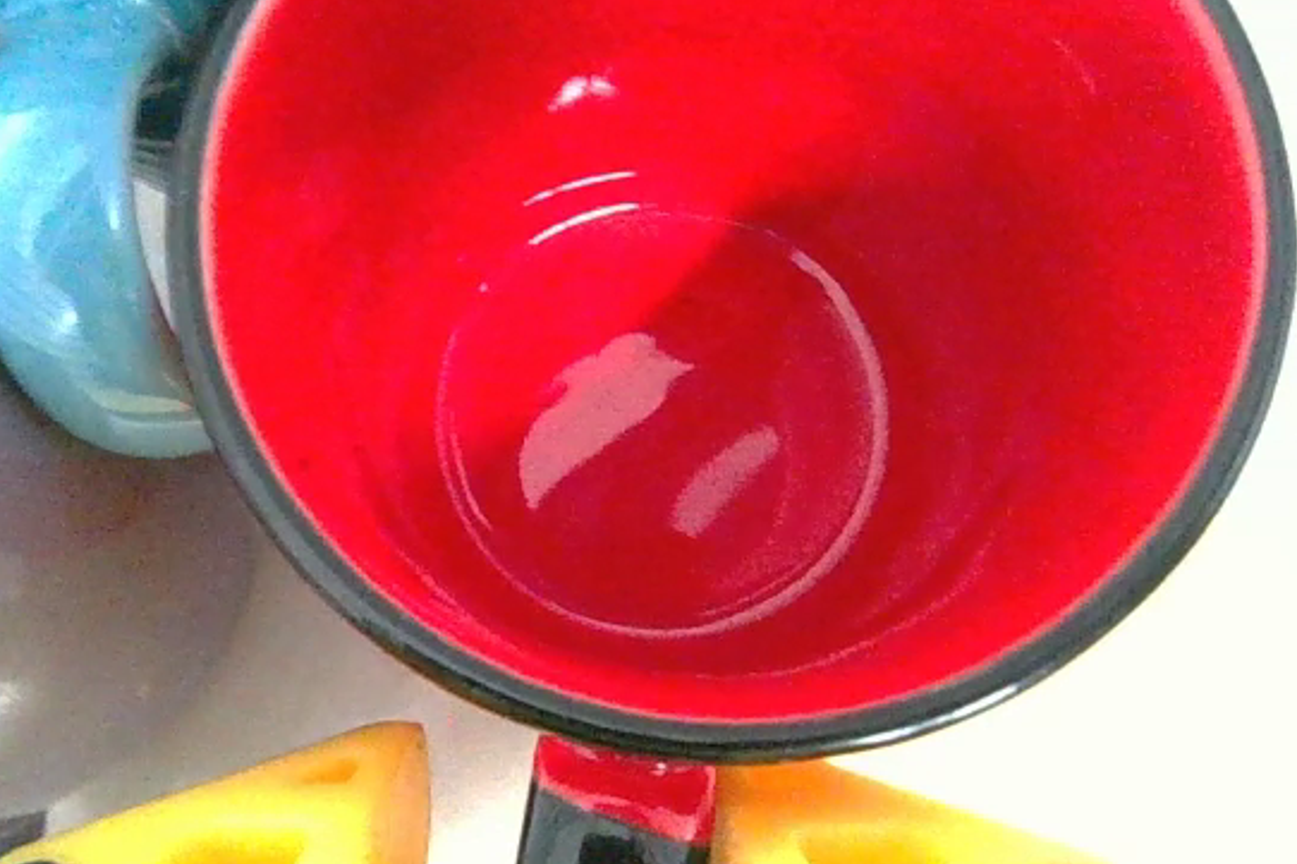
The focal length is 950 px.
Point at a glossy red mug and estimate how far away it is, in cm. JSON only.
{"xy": [731, 271], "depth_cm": 14.3}
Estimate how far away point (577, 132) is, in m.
0.130
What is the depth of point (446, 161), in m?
0.119
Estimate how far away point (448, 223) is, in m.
0.126
